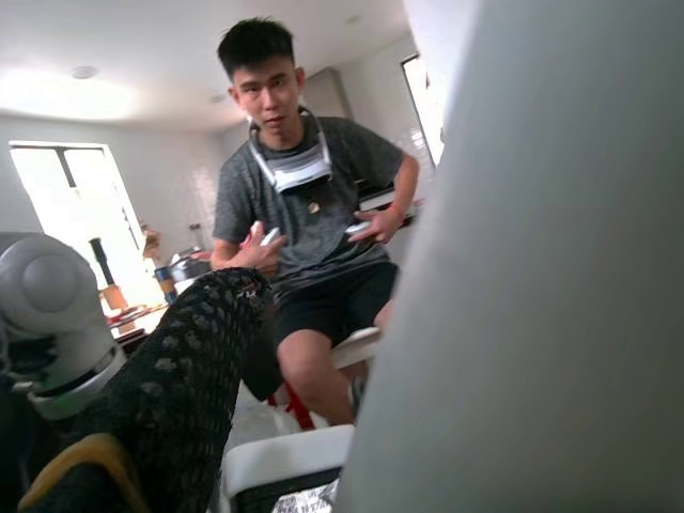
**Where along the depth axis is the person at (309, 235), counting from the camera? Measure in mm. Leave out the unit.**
1081

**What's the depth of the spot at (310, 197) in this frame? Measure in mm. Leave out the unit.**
1071

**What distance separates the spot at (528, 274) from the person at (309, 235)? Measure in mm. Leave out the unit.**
977

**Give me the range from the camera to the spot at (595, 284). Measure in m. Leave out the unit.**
0.107

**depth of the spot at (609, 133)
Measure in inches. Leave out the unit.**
4.5

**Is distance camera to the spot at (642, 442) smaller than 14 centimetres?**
yes

